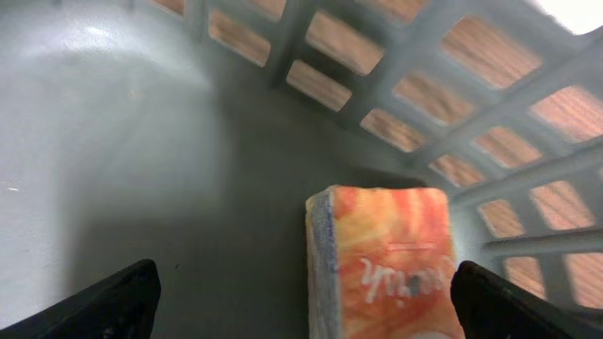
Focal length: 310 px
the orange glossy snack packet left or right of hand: Right
